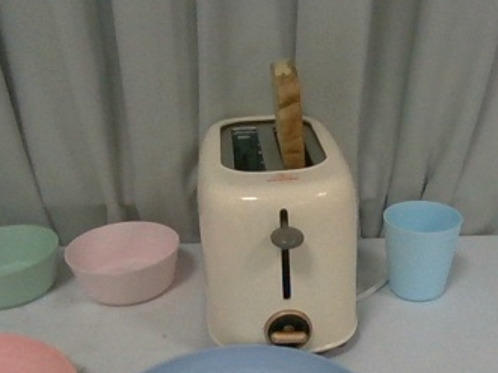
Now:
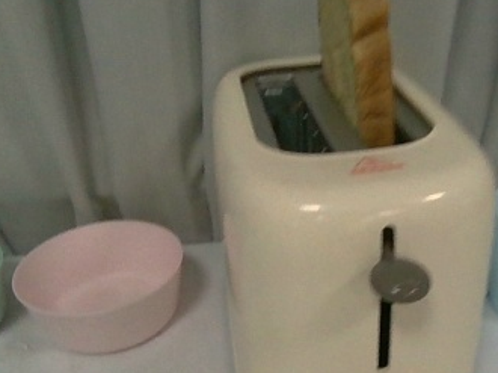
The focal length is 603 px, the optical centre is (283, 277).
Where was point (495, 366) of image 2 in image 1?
[382, 322]
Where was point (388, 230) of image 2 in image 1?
[284, 211]
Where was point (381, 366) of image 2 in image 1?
[285, 297]
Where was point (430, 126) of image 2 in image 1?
[325, 158]
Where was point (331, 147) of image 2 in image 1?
[265, 169]
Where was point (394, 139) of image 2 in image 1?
[304, 165]
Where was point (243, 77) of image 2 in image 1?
[222, 127]
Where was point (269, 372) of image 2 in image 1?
[221, 300]
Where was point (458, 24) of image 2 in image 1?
[368, 98]
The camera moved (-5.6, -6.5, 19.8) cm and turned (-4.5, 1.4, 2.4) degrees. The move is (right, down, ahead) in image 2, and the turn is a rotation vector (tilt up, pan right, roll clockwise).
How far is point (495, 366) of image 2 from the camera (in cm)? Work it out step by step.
In image 1: (382, 322)
Lens distortion: small
Without the rotation = (382, 322) rotated by (4.5, -1.4, -2.4) degrees = (367, 271)
Parallax in x = 367 − 495 = -128 px
Pixels from centre = 367 − 283 = 84 px
Depth = (focal length × move right − pixels from centre × move ahead) / parallax = (603 × (-5.6) − 84 × 19.8) / (-128) = (-3376.8 − 1663.2) / (-128) = -5040 / (-128) = 39.4 cm
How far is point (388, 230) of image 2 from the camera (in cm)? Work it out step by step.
In image 1: (284, 211)
Lens distortion: small
Without the rotation = (284, 211) rotated by (4.5, -1.4, -2.4) degrees = (265, 163)
Parallax in x = 265 − 388 = -123 px
Pixels from centre = 265 − 283 = -18 px
Depth = (focal length × move right − pixels from centre × move ahead) / parallax = (603 × (-5.6) − (-18) × 19.8) / (-123) = (-3376.8 − (-356.4)) / (-123) = -3020.4 / (-123) = 24.6 cm
